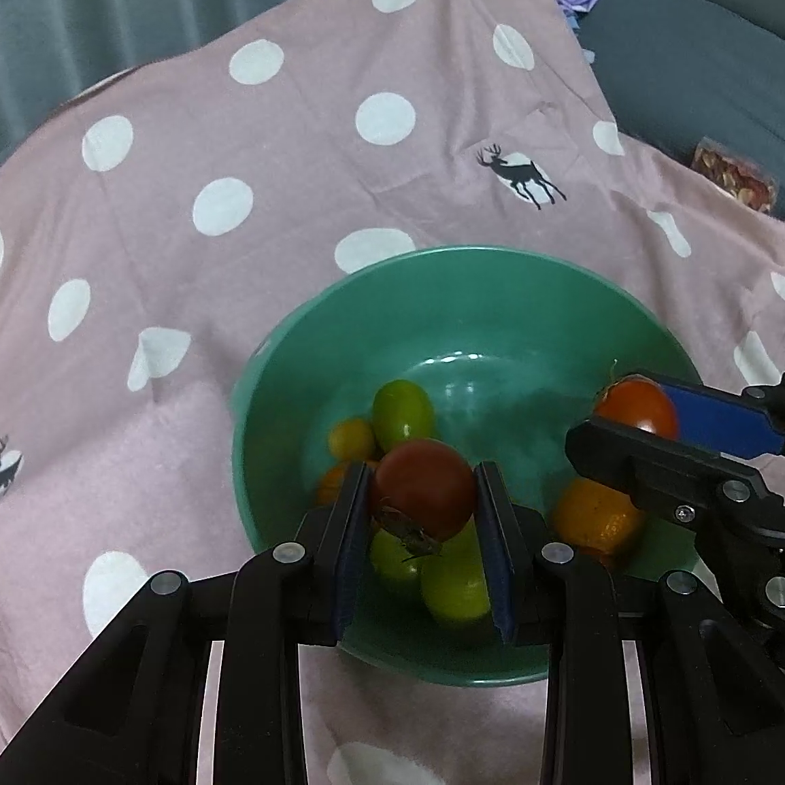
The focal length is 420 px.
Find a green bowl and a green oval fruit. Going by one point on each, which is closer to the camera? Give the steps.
Green bowl: at (513, 341), depth ≈ 25.1 cm
Green oval fruit: at (403, 411), depth ≈ 21.5 cm
Compare the depths: 21.5 < 25.1
Closer to the camera: green oval fruit
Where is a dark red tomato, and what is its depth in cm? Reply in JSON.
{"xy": [637, 403], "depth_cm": 10.5}
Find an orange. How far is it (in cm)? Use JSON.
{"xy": [596, 519], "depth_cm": 16.4}
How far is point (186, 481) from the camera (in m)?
0.205
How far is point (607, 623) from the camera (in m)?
0.056
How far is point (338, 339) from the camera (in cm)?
21.7
